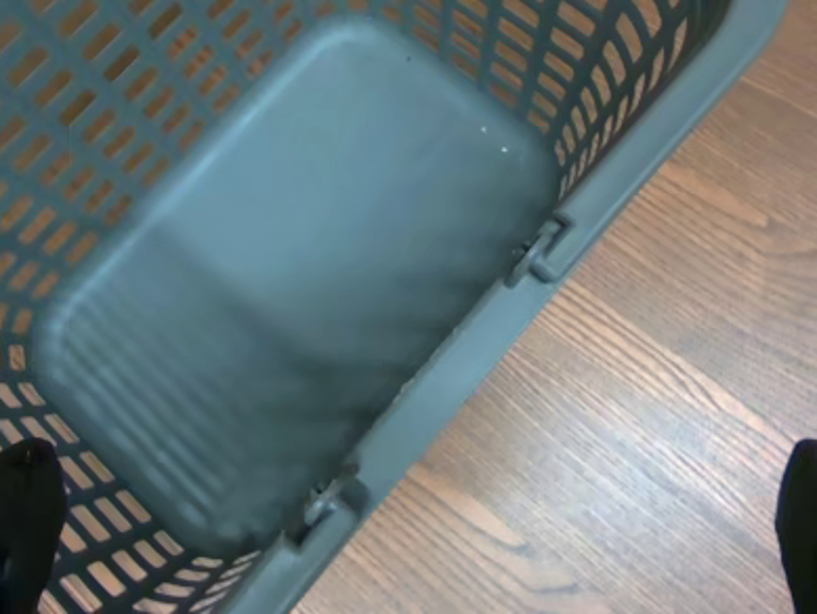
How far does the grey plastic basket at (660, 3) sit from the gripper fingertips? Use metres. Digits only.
0.249
